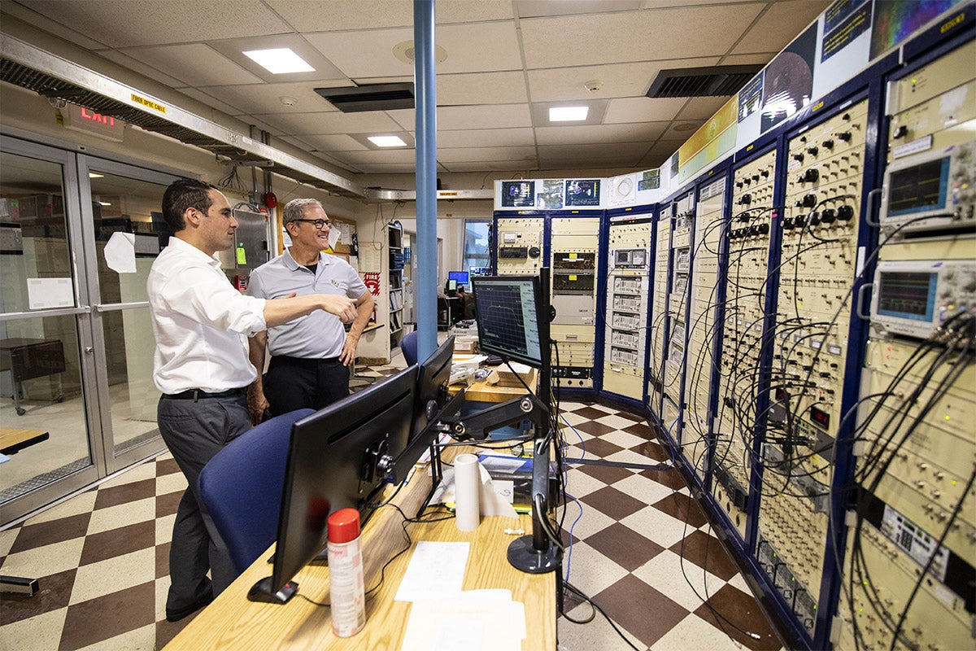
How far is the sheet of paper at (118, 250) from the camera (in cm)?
309.8
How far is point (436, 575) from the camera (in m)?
0.986
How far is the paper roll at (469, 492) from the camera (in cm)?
114.1
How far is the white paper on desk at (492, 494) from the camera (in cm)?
120.2
